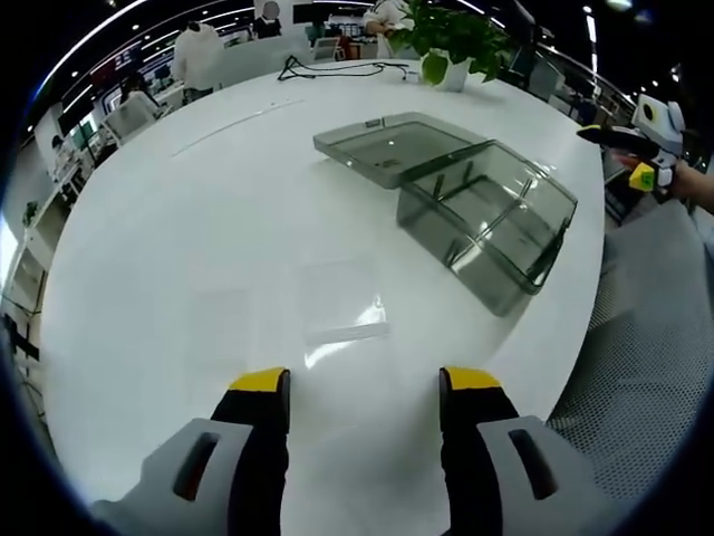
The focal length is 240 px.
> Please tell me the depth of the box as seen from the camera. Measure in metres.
0.189 meters
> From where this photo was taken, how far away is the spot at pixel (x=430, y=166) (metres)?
0.168 meters
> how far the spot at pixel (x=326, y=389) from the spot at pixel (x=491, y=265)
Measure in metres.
0.116 meters
